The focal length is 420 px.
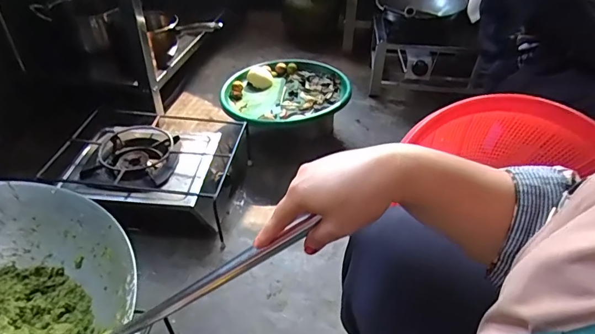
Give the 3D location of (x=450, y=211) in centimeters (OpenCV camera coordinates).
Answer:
(13.0, 3.8, 36.0)

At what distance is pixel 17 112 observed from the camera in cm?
120.9

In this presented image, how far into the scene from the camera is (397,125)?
1377 millimetres

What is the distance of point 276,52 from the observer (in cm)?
173.1

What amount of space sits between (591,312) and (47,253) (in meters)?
0.753

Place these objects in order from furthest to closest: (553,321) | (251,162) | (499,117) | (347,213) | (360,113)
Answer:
(360,113)
(251,162)
(499,117)
(347,213)
(553,321)

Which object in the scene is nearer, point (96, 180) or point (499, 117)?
point (499, 117)

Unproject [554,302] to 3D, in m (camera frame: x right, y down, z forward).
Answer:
(0.133, 0.070, 0.217)

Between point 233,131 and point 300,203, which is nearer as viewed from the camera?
point 300,203

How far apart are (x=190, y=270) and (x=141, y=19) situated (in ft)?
2.265

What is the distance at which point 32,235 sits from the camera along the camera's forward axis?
70.6cm

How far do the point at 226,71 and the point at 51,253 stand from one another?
100.9cm

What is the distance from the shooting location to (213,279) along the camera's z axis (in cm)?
44.6

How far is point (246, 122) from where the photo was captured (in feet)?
3.616

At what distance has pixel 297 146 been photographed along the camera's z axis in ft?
4.083

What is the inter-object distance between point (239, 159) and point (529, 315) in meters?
0.983

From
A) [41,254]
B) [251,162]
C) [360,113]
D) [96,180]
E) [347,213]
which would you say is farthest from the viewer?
[360,113]

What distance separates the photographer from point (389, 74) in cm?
156.8

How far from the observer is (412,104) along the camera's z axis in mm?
1488

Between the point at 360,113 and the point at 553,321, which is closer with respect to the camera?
the point at 553,321

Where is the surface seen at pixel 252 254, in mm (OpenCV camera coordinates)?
(-46, 90, 430)

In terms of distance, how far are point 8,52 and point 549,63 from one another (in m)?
1.447

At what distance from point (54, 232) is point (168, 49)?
819mm
